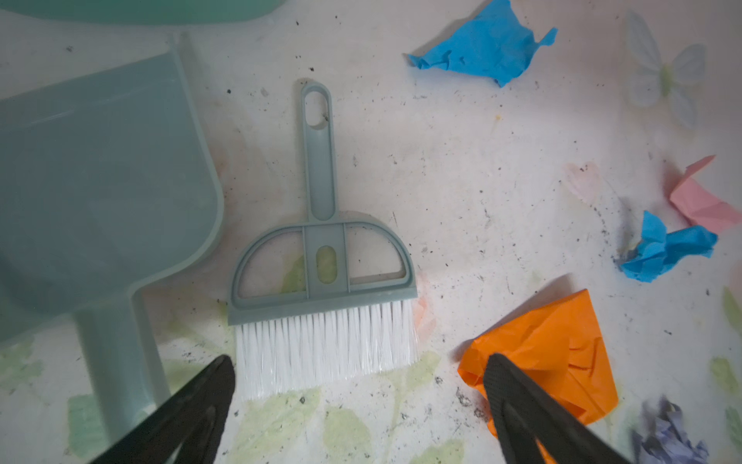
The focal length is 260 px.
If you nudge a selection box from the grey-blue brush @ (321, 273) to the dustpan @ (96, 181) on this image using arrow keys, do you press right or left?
Left

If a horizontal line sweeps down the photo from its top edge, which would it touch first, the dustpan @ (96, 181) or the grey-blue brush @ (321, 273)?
The dustpan

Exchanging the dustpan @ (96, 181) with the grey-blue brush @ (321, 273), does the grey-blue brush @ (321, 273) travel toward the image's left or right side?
Left

